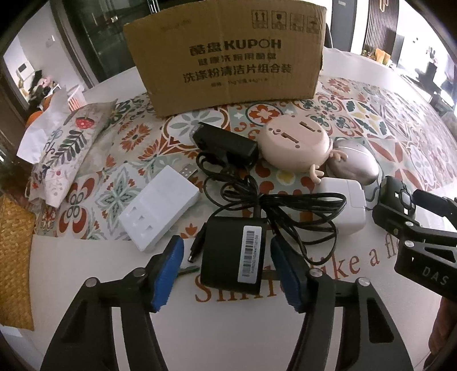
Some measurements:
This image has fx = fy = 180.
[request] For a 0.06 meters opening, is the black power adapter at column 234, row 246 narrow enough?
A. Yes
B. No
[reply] A
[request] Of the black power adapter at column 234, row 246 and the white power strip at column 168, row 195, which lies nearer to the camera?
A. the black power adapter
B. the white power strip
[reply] A
